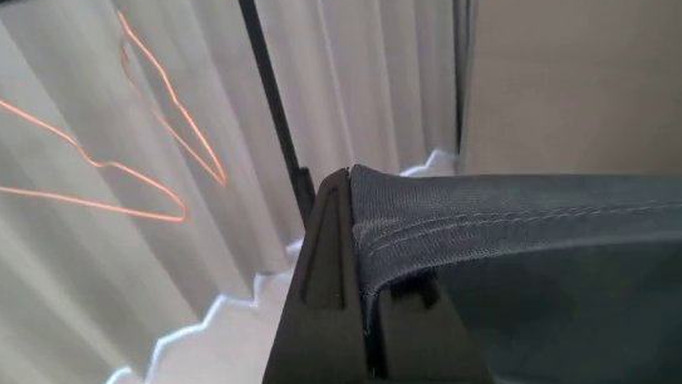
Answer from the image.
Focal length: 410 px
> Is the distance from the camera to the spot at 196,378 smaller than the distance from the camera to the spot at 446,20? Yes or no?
yes
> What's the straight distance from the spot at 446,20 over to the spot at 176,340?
1.58 metres
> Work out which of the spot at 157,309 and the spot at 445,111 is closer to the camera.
the spot at 157,309
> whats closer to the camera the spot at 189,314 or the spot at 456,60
the spot at 189,314
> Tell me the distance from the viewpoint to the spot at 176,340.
1.35 metres
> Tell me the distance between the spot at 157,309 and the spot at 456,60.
1.48 metres
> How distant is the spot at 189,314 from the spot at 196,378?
0.21 metres
